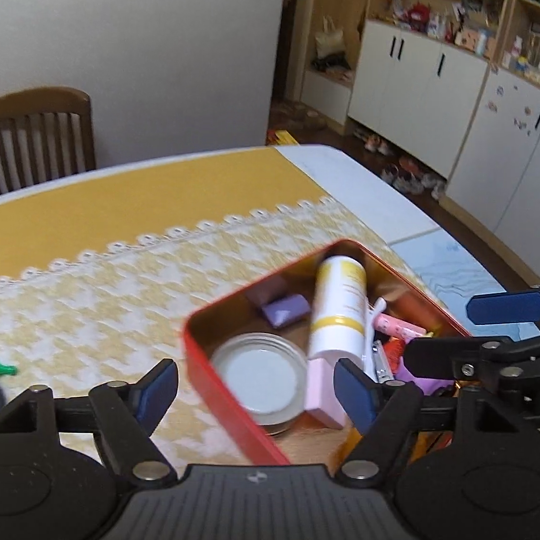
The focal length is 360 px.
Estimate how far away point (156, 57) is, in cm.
94.1
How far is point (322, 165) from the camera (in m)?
0.560
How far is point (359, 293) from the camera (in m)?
0.293
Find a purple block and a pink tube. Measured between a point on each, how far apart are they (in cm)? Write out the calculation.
Purple block: at (284, 309), depth ~ 30.7 cm
Pink tube: at (398, 328), depth ~ 29.3 cm
Offset in the image plane ~ 10.2 cm
Depth offset = 30.7 - 29.3 = 1.4 cm
Straight-line distance = sqrt(offset in the image plane**2 + depth offset**2) = sqrt(10.2**2 + 1.4**2) = 10.3 cm
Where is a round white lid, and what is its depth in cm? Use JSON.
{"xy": [257, 375], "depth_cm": 25.3}
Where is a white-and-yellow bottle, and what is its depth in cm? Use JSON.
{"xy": [338, 313], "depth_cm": 27.0}
